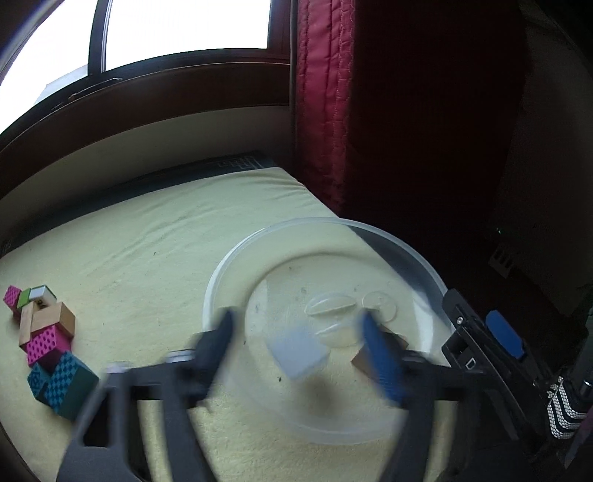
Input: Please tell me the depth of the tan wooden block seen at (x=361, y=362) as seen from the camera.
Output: About 162 mm
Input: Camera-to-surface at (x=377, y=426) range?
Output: About 125 mm
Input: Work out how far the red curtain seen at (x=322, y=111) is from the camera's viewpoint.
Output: About 351 mm
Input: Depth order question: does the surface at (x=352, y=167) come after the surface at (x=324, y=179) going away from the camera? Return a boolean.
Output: False
